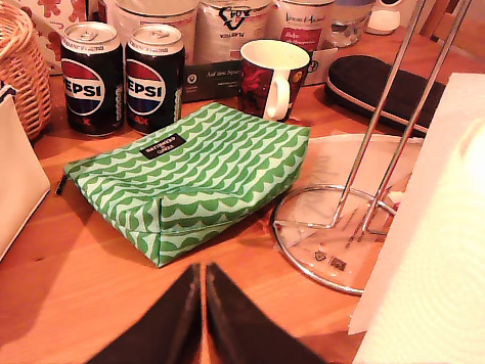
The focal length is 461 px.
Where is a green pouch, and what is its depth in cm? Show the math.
Position in the image: (191, 173)
Edge pixels: (104, 219), (309, 133)
Size in the image = √((309 − 104)² + (219 − 133)²) = 222 px
True size ≈ 21.9 cm
Distance from the camera = focal length × true size ÷ size in the image = 461 × 21.9 ÷ 222 = 45.5 cm
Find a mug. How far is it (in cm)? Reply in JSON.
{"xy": [272, 75], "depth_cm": 53.5}
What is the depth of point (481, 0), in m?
0.965
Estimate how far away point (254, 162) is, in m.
0.439
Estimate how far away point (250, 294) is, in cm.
37.2
